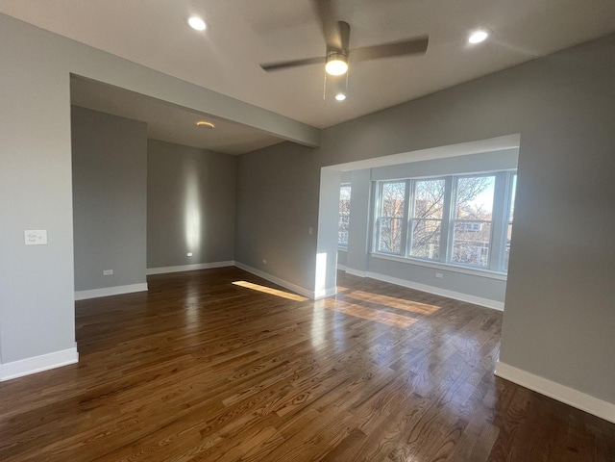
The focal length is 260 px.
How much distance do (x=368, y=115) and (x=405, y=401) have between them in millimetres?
3316

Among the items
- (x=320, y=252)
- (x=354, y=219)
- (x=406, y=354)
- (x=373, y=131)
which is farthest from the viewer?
(x=354, y=219)

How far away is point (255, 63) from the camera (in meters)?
2.47

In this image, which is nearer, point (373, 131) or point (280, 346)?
point (280, 346)

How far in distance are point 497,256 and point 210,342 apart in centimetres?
464

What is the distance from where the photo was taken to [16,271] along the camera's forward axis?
213 cm

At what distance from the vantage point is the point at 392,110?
332 cm

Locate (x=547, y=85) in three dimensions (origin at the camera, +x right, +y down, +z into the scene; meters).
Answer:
(2.04, -1.24, 2.22)

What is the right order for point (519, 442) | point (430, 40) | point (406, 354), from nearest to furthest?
point (519, 442) → point (430, 40) → point (406, 354)

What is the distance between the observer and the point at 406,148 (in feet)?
10.5

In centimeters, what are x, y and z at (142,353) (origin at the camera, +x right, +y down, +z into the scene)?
(-163, 121, 259)

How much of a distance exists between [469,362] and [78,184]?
5.62 metres

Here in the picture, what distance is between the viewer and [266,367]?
2.45 metres

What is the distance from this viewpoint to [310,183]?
4551 mm

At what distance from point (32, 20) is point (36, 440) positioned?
2.97 metres

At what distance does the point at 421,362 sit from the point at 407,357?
0.43ft

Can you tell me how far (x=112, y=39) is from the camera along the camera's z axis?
2.21 metres

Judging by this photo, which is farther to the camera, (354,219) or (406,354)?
(354,219)

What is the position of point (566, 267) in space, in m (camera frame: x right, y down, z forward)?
(2.13, 0.30, 2.15)

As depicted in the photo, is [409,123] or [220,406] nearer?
[220,406]

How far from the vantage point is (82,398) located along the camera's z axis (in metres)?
1.95

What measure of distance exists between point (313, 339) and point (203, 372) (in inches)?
48.3

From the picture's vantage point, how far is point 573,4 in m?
1.67
